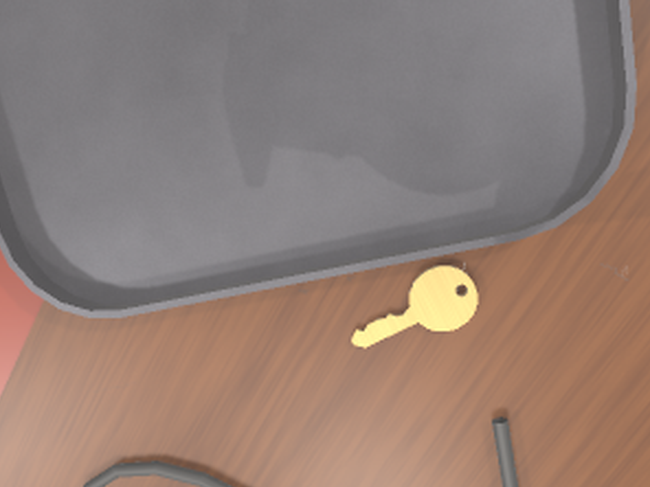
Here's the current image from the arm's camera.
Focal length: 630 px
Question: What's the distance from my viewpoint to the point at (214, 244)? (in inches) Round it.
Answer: 8 in.

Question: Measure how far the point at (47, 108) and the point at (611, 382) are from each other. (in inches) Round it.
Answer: 8 in.

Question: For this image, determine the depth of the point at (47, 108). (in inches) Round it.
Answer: 8 in.

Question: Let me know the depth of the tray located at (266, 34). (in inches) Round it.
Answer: 8 in.

